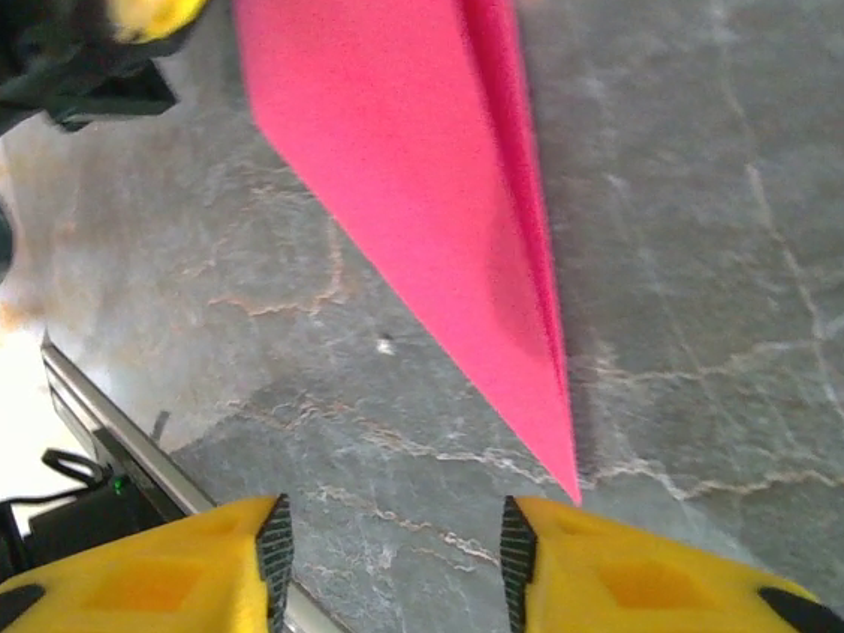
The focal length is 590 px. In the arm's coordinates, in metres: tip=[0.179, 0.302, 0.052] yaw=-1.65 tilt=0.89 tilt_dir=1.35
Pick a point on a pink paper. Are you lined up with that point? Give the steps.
Pink paper: pixel (382, 56)
Where the gripper would land if lowered vertically: (543, 442)
Gap right in the image ≈ -0.047 m
Gap up in the image ≈ 0.073 m
Image right, in the arm's axes = (cos(yaw), sin(yaw)) = (cos(-1.65), sin(-1.65)) = (-0.079, -0.997)
Image up, in the arm's axes = (-sin(yaw), cos(yaw)) = (0.997, -0.079)
Move = gap right · image right + gap up · image up = -0.047 · (-0.079, -0.997) + 0.073 · (0.997, -0.079) = (0.076, 0.041) m
New position = tip + move = (0.179, 0.302) + (0.076, 0.041) = (0.255, 0.343) m
Length of the move = √(0.076² + 0.041²) = 0.086 m
Lined up (within 0.02 m)? 0.086 ≥ 0.02, so no
